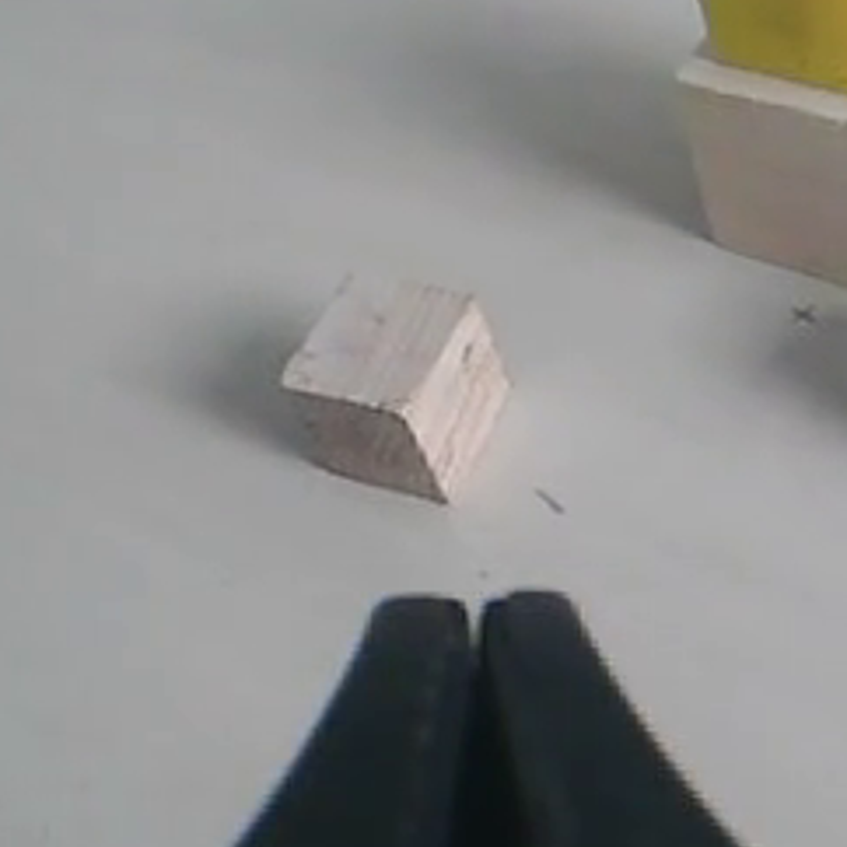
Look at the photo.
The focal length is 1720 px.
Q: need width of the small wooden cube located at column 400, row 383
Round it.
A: The small wooden cube located at column 400, row 383: about 0.07 metres.
